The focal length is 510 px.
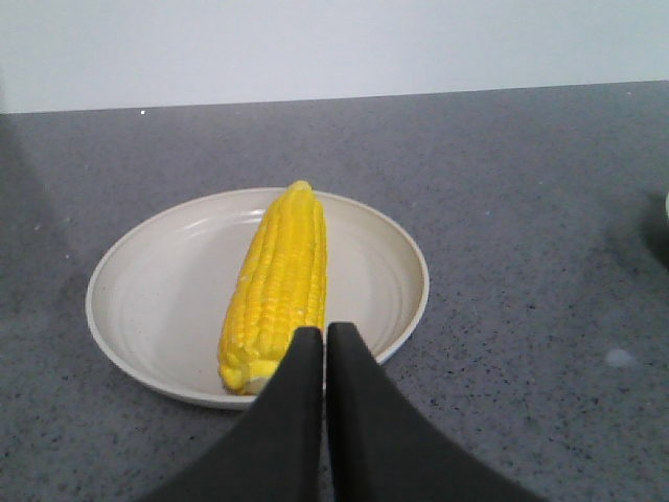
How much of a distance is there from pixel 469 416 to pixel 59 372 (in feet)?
0.69

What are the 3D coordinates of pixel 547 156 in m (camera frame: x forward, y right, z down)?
(0.501, 0.215, -0.067)

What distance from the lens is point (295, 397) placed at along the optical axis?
0.08m

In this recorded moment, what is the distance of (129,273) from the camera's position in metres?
0.32

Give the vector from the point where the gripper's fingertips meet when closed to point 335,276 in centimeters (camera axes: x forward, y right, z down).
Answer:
(20.7, 0.7, 0.2)

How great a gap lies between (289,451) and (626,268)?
34.8 cm

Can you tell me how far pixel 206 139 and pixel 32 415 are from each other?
1.097 ft

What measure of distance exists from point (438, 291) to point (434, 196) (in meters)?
0.13

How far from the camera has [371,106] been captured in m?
0.62

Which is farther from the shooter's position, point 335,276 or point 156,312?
point 335,276

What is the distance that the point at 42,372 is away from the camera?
0.888 feet

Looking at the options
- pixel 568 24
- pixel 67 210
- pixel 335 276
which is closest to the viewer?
pixel 335 276

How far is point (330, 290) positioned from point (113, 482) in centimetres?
15.1

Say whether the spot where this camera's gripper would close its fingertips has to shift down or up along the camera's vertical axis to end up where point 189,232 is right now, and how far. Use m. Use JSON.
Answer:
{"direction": "up", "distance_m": 0.025}

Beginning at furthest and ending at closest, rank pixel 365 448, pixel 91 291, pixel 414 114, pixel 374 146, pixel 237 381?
pixel 414 114 → pixel 374 146 → pixel 91 291 → pixel 237 381 → pixel 365 448

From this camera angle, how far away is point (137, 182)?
451 millimetres

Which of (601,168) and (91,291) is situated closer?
(91,291)

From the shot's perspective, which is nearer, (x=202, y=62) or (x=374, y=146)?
(x=374, y=146)

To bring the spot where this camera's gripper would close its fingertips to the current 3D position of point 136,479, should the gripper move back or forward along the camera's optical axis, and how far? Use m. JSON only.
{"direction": "forward", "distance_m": 0.102}

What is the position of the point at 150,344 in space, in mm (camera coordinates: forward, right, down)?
(276, -92, 63)

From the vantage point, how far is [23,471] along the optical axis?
0.736 feet

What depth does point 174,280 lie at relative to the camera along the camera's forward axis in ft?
1.06

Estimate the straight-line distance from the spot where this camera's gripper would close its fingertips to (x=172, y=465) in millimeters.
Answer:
147

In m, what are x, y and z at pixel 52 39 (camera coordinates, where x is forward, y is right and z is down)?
(0.571, -0.296, -0.204)

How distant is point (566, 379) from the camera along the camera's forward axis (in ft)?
0.88

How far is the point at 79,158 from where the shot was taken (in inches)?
19.24

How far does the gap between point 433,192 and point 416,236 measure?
0.07 m
